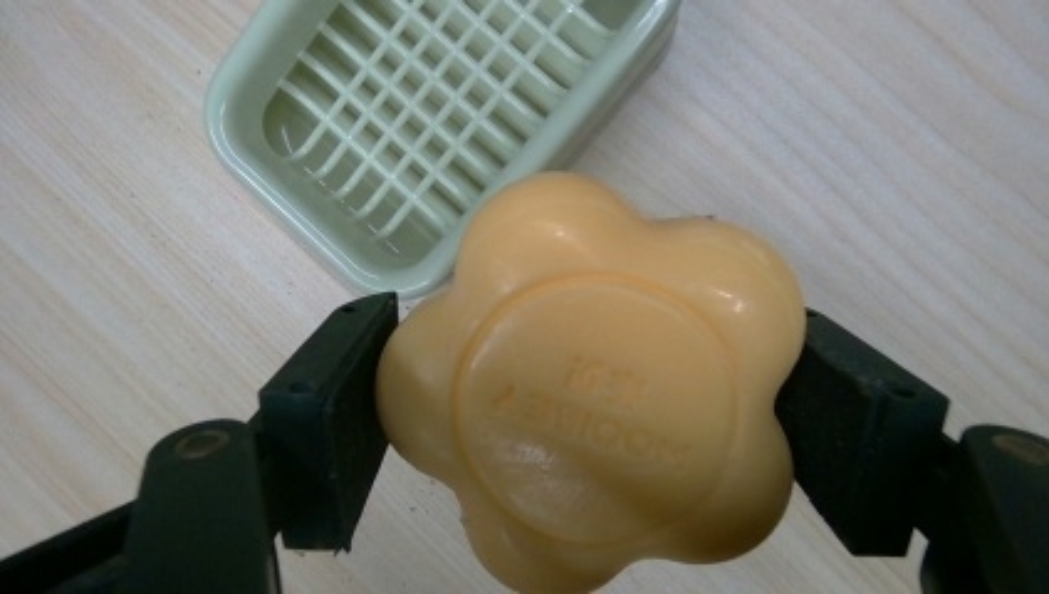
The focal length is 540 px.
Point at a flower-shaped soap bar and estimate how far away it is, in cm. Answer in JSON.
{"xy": [585, 374], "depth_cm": 7.0}
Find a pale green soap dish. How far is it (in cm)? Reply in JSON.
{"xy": [394, 105], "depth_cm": 16.0}
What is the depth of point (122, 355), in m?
0.19
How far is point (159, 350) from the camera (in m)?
0.19
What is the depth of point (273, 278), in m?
0.18
